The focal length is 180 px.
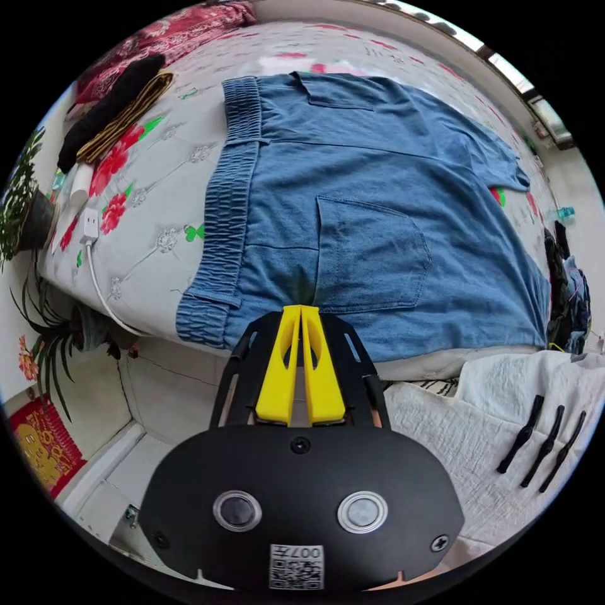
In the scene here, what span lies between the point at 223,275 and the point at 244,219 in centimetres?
5.7

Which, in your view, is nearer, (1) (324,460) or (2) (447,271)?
(1) (324,460)

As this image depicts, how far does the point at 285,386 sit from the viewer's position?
0.070 meters

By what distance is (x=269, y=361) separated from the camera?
0.080 metres

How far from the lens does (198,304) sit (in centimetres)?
15.2

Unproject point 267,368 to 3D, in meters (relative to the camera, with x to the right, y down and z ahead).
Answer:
(-0.017, 0.028, 0.077)

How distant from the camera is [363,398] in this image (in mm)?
65

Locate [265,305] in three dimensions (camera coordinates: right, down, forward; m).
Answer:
(-0.035, -0.002, 0.157)

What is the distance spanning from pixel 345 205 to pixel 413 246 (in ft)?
0.265

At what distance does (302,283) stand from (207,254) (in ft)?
0.324

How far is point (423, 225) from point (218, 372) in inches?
41.74

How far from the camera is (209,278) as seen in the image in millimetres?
155

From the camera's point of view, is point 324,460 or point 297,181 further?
point 297,181

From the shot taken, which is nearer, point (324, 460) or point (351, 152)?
point (324, 460)

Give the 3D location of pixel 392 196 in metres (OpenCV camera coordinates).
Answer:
(0.097, -0.121, 0.156)

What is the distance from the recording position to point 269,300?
0.521ft

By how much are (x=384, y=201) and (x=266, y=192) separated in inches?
4.80

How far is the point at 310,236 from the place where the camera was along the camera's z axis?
0.150 m

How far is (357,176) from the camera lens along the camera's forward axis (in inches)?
6.04

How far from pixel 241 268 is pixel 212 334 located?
0.223 feet

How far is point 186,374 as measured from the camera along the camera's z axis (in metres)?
0.868
